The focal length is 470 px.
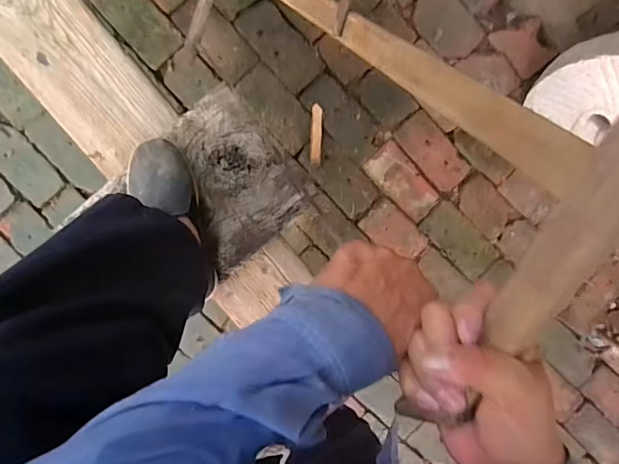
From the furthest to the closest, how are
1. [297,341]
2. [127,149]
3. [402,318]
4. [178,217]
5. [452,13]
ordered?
[452,13], [127,149], [178,217], [402,318], [297,341]

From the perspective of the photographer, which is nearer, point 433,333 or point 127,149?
point 433,333

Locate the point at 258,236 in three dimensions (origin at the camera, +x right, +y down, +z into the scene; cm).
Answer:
(-8.3, 0.7, 75.4)

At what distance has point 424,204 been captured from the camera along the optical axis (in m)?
1.310

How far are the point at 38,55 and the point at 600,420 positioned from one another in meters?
1.763

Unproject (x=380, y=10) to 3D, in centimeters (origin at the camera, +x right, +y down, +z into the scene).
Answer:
(18.5, -57.2, 120.9)

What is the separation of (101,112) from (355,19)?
0.469 meters

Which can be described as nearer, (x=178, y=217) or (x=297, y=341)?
(x=297, y=341)

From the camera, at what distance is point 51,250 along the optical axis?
42.7cm

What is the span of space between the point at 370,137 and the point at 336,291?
1015 mm

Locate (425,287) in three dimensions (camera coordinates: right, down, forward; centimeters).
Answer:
(8.4, 4.1, 33.8)

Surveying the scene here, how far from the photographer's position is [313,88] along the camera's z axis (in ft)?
4.079

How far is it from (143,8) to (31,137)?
0.439 metres

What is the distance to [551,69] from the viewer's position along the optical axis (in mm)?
1064

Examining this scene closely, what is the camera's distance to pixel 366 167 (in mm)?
1285

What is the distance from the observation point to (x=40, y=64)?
73.0 cm

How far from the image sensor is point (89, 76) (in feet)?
2.409

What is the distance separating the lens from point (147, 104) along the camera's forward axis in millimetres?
745

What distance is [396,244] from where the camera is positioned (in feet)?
4.301

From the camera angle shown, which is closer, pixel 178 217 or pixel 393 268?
pixel 393 268

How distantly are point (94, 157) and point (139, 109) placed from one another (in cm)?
10.5

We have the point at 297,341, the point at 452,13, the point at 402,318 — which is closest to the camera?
the point at 297,341

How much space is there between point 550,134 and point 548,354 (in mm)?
1350
